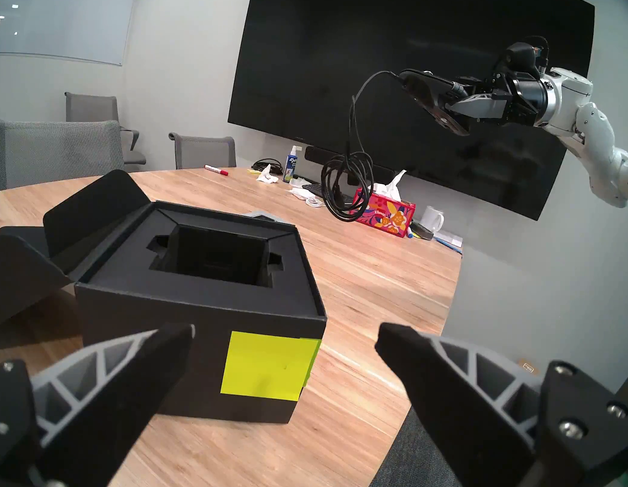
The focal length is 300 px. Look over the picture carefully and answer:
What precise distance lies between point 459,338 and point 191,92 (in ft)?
7.551

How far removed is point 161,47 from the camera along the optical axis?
195.5 centimetres

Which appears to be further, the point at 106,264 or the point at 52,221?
the point at 52,221

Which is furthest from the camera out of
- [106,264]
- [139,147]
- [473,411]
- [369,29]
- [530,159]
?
[139,147]

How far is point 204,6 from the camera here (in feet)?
5.637

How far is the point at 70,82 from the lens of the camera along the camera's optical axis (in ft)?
6.043

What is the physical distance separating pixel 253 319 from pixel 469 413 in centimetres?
19.2

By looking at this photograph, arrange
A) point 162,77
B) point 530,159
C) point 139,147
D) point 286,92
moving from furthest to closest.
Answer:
point 139,147 → point 162,77 → point 286,92 → point 530,159

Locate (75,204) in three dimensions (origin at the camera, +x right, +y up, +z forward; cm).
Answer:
(-34.3, 5.9, 36.9)

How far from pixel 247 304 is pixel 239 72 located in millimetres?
1712

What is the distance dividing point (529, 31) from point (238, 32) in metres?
1.565

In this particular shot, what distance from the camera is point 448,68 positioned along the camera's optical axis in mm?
1152

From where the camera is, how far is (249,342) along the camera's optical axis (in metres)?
0.244

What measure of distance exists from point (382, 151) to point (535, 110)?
1.056 metres

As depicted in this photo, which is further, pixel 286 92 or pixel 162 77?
pixel 162 77

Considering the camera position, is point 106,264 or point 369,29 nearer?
point 106,264

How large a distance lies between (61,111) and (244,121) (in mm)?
1620

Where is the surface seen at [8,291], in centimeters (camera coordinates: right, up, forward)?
(-25.0, -3.9, 18.5)

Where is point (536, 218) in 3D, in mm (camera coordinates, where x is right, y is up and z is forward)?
(910, 104, 1140)

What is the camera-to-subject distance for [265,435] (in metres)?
0.290

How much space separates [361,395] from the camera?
0.378 m

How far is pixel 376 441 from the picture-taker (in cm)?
31.9

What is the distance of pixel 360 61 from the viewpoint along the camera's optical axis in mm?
1299
